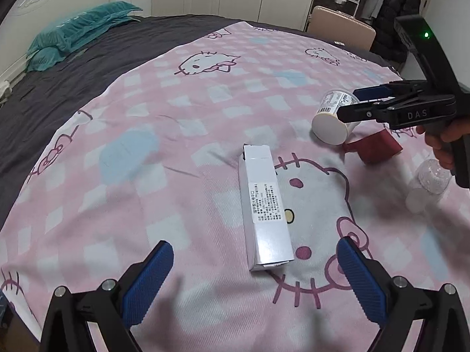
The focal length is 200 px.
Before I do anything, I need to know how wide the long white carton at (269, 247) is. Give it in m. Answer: Around 0.035 m, I'd say.
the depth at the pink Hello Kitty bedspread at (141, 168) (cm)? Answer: 19.1 cm, roughly.
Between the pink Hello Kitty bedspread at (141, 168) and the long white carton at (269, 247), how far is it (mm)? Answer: 154 mm or so.
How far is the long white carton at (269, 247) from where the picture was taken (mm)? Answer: Somewhere near 148 mm.
